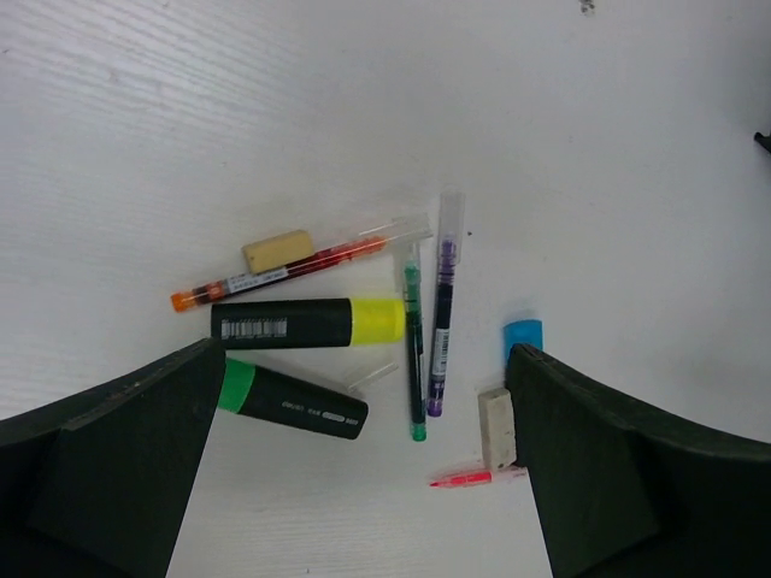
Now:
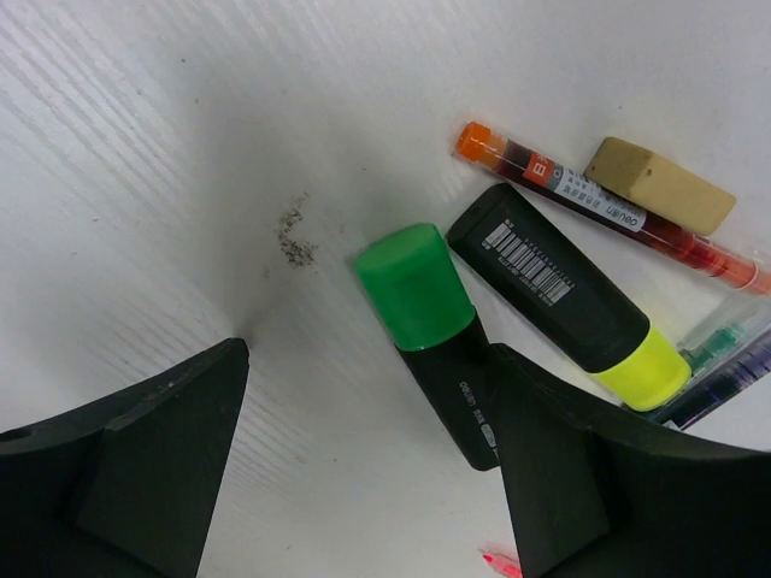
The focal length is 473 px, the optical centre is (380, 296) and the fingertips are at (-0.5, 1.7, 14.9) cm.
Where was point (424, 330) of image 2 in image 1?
[233, 396]
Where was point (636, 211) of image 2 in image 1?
[277, 269]
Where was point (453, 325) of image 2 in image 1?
[245, 383]
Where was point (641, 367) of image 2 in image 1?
[371, 319]
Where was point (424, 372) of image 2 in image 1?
[259, 413]
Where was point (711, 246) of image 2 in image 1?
[333, 249]
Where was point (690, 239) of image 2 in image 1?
[319, 256]
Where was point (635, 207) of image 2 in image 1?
[274, 268]
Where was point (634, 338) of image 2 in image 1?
[348, 311]
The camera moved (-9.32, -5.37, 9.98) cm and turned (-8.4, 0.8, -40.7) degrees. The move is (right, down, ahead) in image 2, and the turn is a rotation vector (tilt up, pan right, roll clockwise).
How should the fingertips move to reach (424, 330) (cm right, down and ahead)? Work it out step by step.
In image 1: (233, 396)
Lens distortion: small
With the camera's turn undone = (233, 396) rotated by (8.4, -0.8, 40.7) degrees = (221, 210)
Shift in x = 221 - 424 = -203 px
Pixels from centre = 221 - 380 = -159 px
Depth = (focal length · move right - pixels from centre · move ahead) / shift = (473 · (-9.32) - (-159) · 9.98) / (-203) = (-4408.36 - (-1586.82)) / (-203) = -2821.54 / (-203) = 13.9 cm
Right of the camera = (x - centre x) · depth / focal length = (424 - 380) · 13.9 / 473 = 1.3 cm
Down from the camera = (y - centre y) · depth / focal length = (330 - 296) · 13.9 / 473 = 1.0 cm
From the fingertips = (right, down, depth) - fingertips = (1.3, 1.0, 13.9) - (-0.5, 1.7, 14.9) = (1.8, -0.7, -1.0) cm
Between the fingers? maybe
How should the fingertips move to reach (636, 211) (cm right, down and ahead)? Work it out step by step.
In image 1: (277, 269)
Lens distortion: small
With the camera's turn undone = (277, 269) rotated by (8.4, -0.8, 40.7) degrees = (336, 138)
Shift in x = 336 - 636 = -300 px
Pixels from centre = 336 - 380 = -44 px
Depth = (focal length · move right - pixels from centre · move ahead) / shift = (473 · (-9.32) - (-44) · 9.98) / (-300) = (-4408.36 - (-439.12)) / (-300) = -3969.24 / (-300) = 13.2 cm
Right of the camera = (x - centre x) · depth / focal length = (636 - 380) · 13.2 / 473 = 7.1 cm
Down from the camera = (y - centre y) · depth / focal length = (211 - 296) · 13.2 / 473 = -2.4 cm
From the fingertips = (right, down, depth) - fingertips = (7.1, -2.4, 13.2) - (-0.5, 1.7, 14.9) = (7.6, -4.1, -1.7) cm
Between the fingers? no
